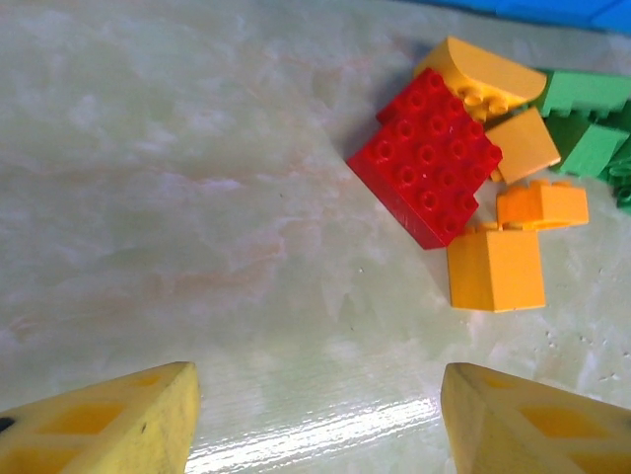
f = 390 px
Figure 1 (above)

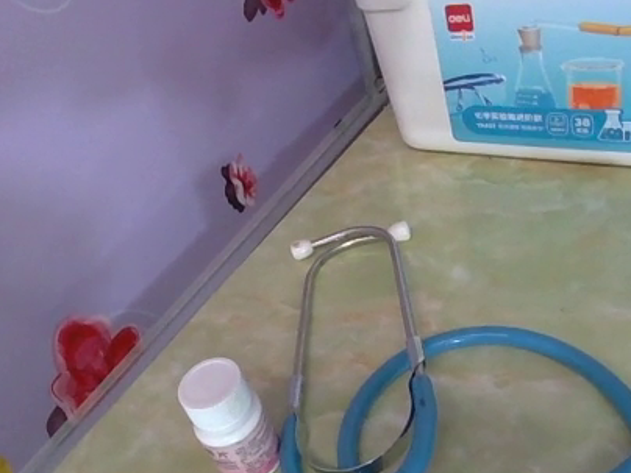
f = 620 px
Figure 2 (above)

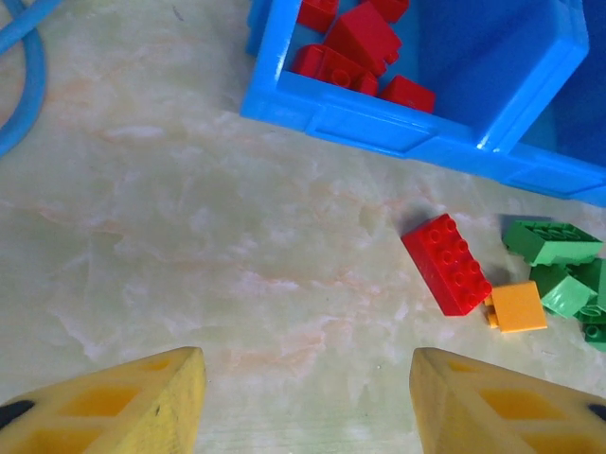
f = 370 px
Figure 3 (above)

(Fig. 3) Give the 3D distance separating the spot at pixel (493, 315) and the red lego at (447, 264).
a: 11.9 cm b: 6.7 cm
b
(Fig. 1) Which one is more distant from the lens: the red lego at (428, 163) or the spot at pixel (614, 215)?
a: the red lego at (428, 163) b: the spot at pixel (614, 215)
b
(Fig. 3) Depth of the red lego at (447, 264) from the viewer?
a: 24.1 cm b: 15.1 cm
a
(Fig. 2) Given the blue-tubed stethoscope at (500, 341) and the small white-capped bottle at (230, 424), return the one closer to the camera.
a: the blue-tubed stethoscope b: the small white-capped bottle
b
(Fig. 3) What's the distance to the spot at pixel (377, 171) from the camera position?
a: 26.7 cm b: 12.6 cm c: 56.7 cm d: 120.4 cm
a
